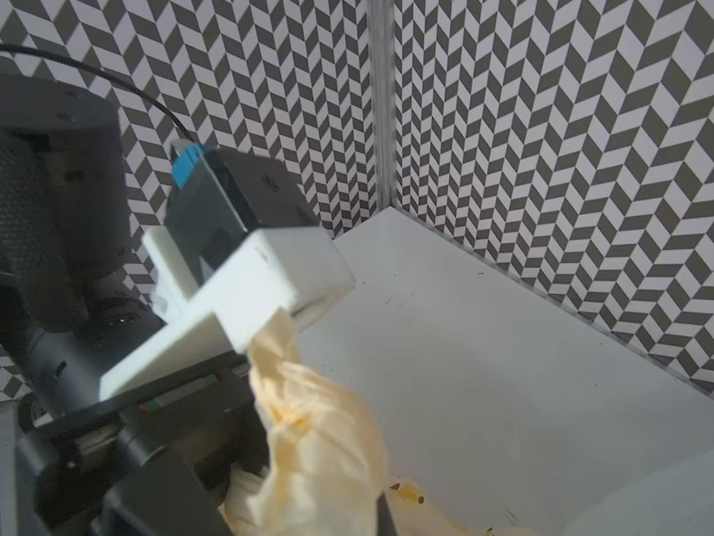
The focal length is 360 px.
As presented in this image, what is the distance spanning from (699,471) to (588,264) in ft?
0.865

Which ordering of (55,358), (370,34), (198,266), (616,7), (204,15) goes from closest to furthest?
(198,266) < (55,358) < (616,7) < (204,15) < (370,34)

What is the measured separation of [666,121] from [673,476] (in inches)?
12.54

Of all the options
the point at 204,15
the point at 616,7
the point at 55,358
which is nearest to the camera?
the point at 55,358

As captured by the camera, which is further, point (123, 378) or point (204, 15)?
point (204, 15)

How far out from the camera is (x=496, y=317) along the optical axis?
592 millimetres

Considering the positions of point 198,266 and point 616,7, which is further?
point 616,7

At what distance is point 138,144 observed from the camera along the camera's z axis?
48.9 centimetres

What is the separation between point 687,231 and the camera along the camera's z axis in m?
0.429

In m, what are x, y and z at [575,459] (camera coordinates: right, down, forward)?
(0.250, 0.208, 0.427)

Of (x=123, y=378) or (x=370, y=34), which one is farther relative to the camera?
(x=370, y=34)

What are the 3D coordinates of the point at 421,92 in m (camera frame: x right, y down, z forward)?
(0.103, -0.267, 0.626)

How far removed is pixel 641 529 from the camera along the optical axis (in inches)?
12.83

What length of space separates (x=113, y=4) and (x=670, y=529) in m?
0.765

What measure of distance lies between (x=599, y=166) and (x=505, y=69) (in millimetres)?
165

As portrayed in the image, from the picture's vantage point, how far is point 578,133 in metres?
0.473

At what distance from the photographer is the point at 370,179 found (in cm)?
80.3

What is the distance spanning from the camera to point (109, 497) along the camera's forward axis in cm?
8.6

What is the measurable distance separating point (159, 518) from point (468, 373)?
0.483 meters

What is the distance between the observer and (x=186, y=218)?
0.336ft

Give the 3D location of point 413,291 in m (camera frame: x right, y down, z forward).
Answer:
(0.096, 0.041, 0.639)

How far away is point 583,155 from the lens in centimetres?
47.9

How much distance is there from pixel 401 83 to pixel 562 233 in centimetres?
34.4
